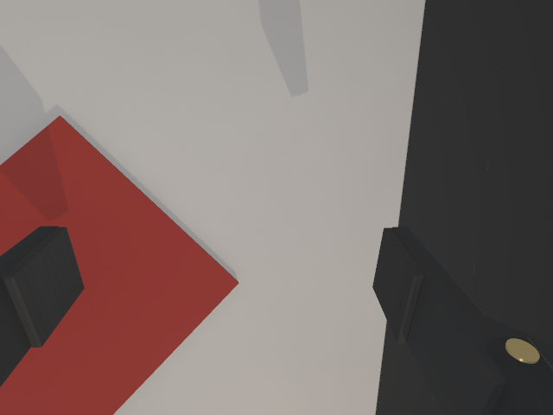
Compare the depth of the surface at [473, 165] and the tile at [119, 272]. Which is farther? I think the surface at [473, 165].
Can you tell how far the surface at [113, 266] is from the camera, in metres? The surface at [113, 266] sits about 0.117 metres away.
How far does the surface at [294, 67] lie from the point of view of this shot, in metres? The camera is 0.133 metres from the surface at [294, 67].
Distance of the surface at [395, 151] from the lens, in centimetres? The camera is 15.2 centimetres from the surface at [395, 151].
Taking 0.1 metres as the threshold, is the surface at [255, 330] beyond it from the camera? yes
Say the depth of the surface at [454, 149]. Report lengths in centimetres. About 114.9 centimetres from the camera.
